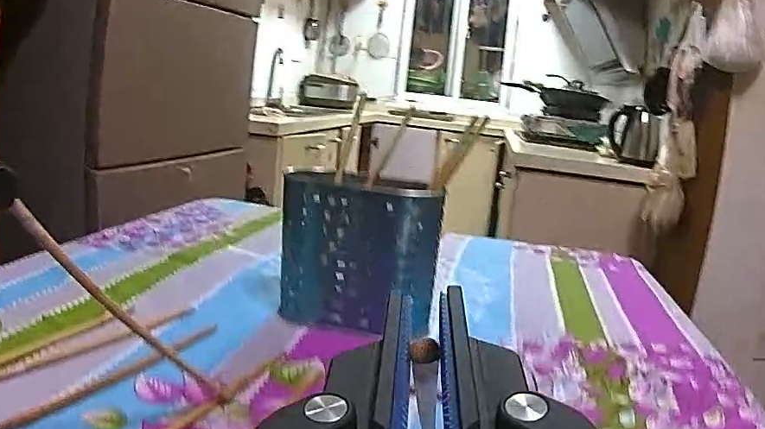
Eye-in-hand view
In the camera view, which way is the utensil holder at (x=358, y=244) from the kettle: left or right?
left
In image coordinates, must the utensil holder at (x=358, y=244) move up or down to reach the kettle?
up
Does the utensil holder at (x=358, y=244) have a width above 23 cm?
no
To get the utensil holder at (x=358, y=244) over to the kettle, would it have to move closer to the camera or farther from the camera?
farther
